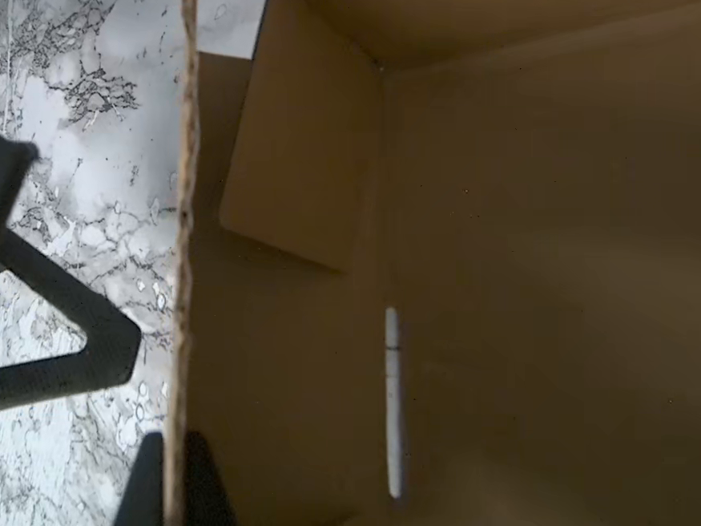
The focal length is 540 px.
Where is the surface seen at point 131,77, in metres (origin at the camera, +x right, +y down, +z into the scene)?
(-0.094, -0.075, 0.215)

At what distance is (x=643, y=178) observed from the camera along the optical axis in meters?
0.12

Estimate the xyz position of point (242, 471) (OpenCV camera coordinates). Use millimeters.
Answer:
(-24, 41, 121)

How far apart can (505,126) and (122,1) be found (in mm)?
182

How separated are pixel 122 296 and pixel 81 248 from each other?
0.04 m

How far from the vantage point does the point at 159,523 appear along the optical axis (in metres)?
0.07

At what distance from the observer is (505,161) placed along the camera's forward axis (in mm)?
133

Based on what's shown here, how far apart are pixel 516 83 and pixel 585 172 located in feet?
0.07

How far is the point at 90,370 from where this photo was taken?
0.13 m

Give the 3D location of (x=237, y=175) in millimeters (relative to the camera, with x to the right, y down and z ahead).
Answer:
(-23, -17, 110)

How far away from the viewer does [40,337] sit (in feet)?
0.82

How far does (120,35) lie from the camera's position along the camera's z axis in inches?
8.68

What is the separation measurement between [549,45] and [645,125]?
2.2 cm

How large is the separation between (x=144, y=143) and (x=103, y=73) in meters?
0.05

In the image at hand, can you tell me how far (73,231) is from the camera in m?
0.24

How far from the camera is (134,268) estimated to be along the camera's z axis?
0.21 meters

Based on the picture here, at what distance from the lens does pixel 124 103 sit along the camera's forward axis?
21.7 cm
